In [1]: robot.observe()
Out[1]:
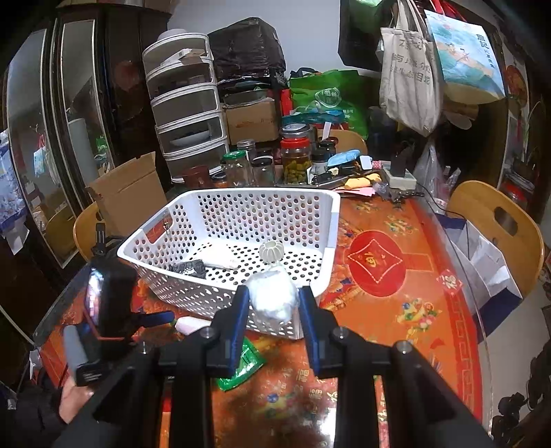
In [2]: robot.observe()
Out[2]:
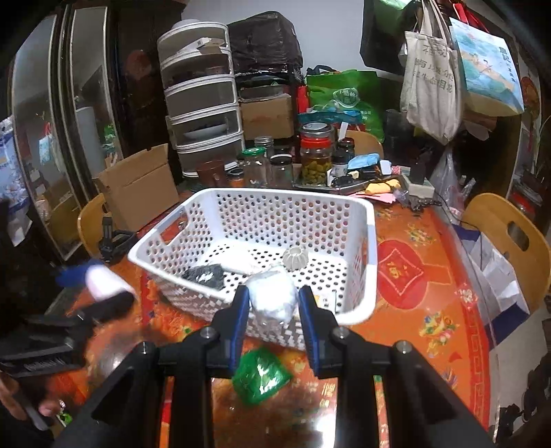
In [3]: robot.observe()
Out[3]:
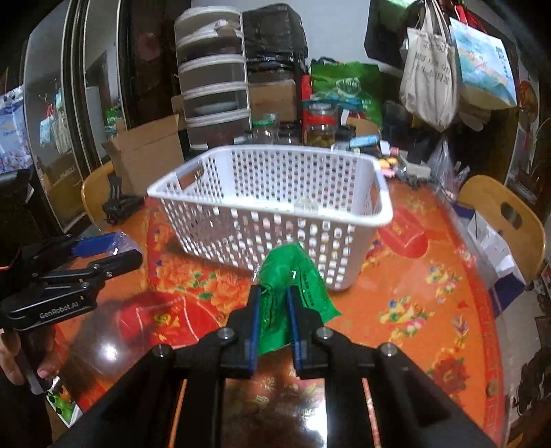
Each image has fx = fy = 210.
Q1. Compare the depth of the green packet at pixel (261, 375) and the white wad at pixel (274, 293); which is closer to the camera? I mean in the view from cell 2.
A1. The white wad.

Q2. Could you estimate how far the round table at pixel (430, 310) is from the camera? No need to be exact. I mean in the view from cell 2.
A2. ~253 mm.

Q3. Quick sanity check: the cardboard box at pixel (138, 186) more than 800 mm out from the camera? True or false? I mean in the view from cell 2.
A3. False.

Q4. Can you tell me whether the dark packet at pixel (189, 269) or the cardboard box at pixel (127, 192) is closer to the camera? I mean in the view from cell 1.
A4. The dark packet.

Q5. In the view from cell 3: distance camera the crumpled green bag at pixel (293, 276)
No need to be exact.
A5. ~131 mm.

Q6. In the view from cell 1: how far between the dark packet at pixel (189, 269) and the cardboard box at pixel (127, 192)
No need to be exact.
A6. ~376 mm.

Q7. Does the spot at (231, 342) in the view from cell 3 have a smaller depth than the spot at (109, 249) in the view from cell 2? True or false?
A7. True.

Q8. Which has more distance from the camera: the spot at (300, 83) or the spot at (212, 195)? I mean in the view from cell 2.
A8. The spot at (300, 83).

